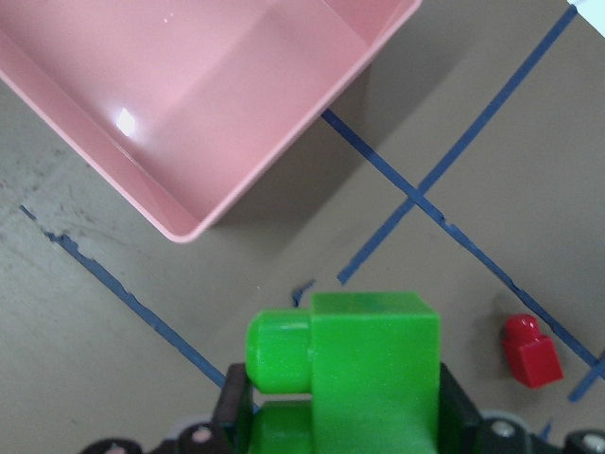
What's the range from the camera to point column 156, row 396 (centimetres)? Roughly 38.4 cm from the viewpoint.
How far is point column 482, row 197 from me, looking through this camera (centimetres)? It's roughly 40.4 cm from the lens.
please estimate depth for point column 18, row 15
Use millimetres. It's roughly 379 mm from the lens.
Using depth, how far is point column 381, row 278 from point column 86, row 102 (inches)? Best guess: 11.9 in.
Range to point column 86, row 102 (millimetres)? I'd estimate 382 mm.
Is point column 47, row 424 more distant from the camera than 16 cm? yep
